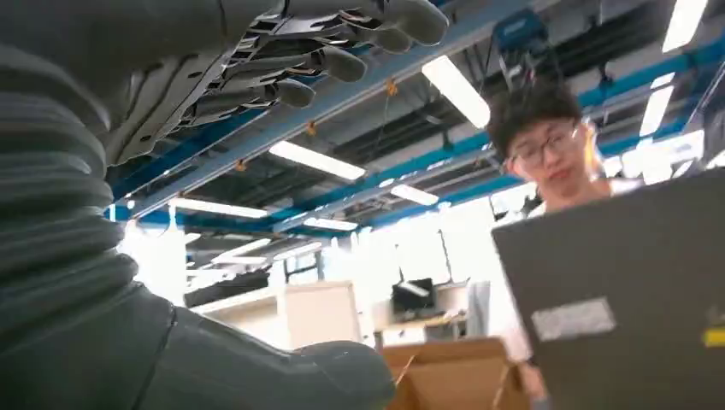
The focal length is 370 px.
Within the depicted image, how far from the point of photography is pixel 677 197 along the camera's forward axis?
12.68 inches

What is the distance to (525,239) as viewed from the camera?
37.1cm

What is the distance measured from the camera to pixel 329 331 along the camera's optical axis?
2.070 feet

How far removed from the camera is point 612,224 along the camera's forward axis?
13.45 inches

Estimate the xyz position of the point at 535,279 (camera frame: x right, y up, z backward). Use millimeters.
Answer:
(167, -73, -366)

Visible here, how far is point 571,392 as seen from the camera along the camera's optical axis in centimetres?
34.7

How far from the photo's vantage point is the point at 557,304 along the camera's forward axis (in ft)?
1.173

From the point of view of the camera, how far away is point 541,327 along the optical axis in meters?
0.361

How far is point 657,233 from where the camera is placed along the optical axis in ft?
1.071

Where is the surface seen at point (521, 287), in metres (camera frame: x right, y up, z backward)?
(0.154, -0.082, -0.371)

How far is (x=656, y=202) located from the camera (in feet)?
1.077
